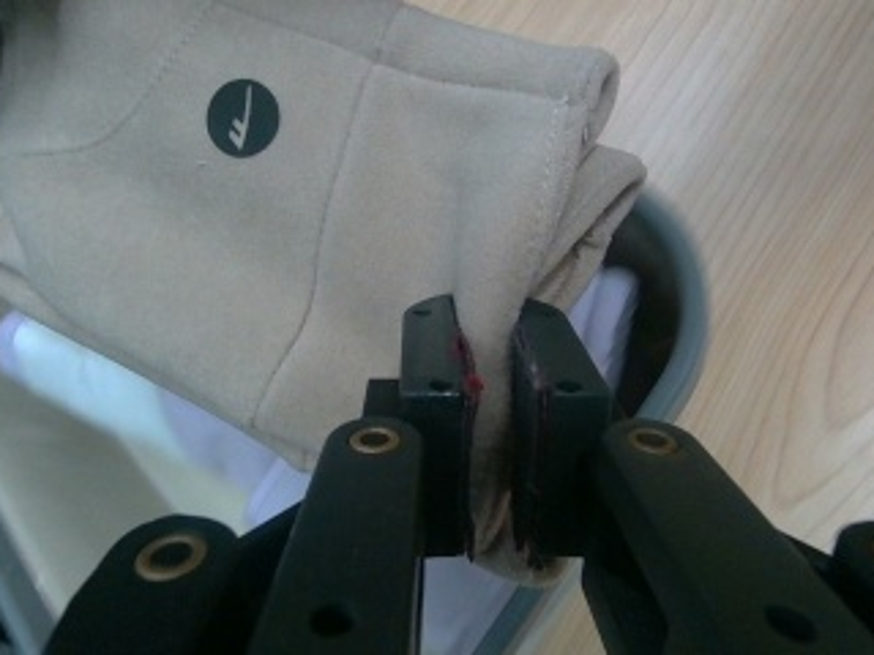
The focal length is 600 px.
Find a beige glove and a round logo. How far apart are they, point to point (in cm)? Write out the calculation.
Beige glove: pixel (219, 236), depth ≈ 15.7 cm
Round logo: pixel (244, 105), depth ≈ 15.1 cm
Offset across the image ≈ 3.4 cm
Depth offset = 15.7 - 15.1 = 0.6 cm
Total distance = √(offset across the image² + depth offset²) = √(3.4² + 0.6²) = 3.5 cm
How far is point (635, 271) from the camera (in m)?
0.142
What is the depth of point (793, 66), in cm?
21.7
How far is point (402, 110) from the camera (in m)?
0.130
